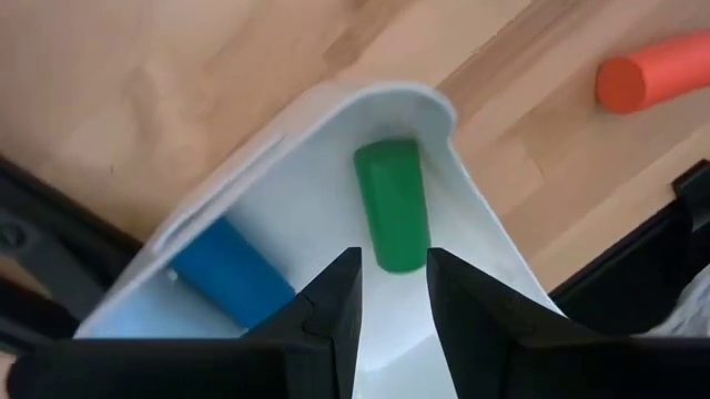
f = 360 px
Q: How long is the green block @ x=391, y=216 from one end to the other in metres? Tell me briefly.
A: About 0.066 m.
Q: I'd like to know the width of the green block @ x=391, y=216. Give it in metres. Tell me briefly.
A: Maybe 0.028 m.
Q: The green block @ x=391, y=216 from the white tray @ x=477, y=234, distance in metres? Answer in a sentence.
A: My estimate is 0.080 m.
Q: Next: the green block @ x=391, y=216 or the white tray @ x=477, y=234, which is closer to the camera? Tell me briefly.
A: the green block
